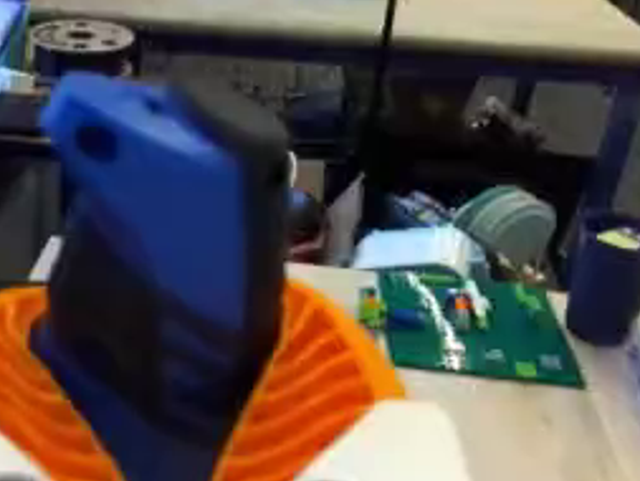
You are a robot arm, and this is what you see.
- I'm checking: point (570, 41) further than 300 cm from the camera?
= Nope.
